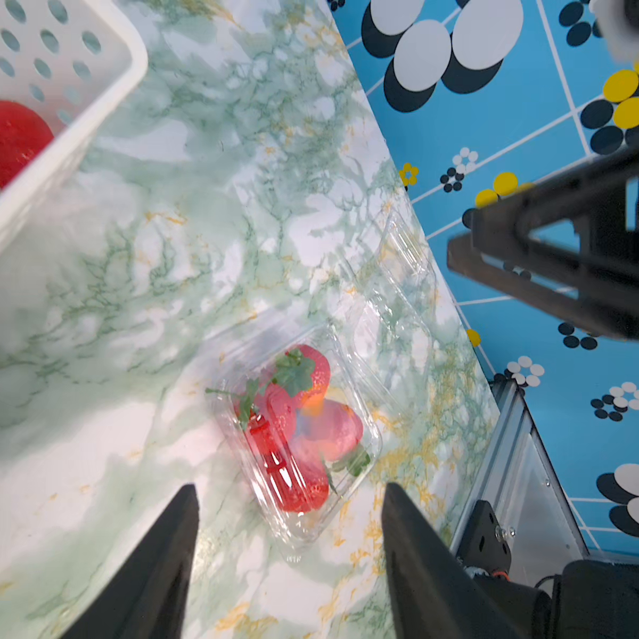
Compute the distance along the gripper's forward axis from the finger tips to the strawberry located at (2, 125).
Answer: approximately 11.1 cm
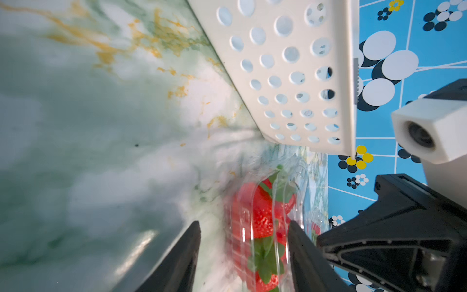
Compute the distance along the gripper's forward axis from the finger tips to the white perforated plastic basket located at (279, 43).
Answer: approximately 4.3 cm
